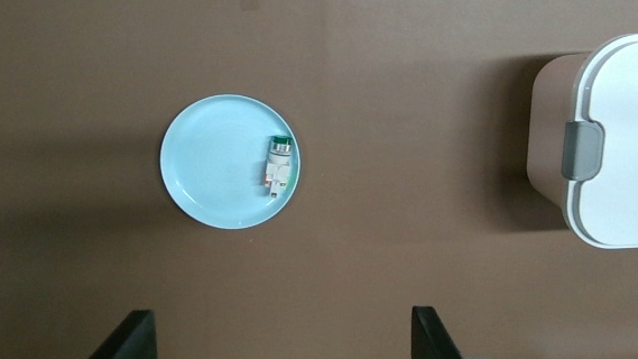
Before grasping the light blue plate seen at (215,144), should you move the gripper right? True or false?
False
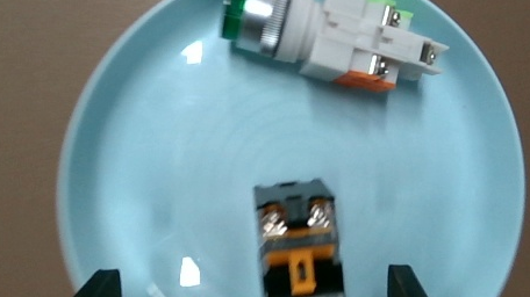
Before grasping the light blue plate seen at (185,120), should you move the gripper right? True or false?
False
